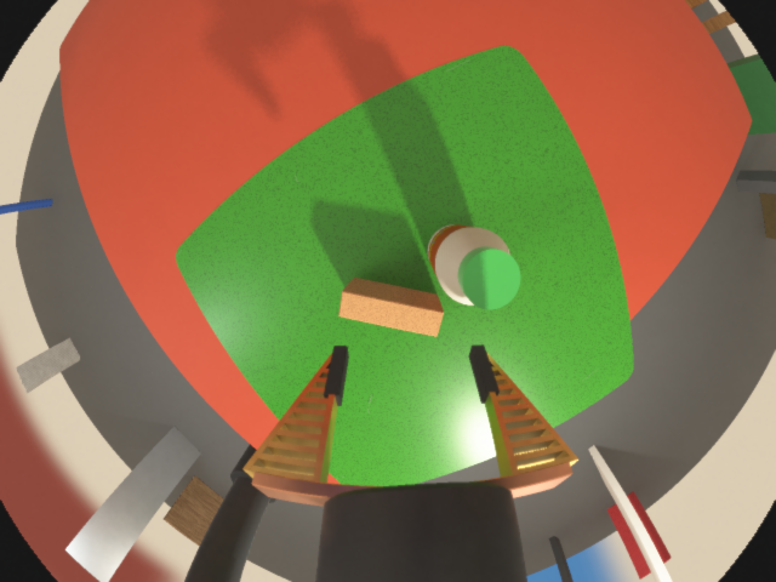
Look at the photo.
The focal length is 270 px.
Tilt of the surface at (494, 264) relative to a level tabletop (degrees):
0
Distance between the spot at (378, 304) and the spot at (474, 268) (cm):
9.2
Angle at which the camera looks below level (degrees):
74
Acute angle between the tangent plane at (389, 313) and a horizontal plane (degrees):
0
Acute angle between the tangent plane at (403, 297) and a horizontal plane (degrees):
89
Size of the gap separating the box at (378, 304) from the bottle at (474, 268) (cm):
1.8
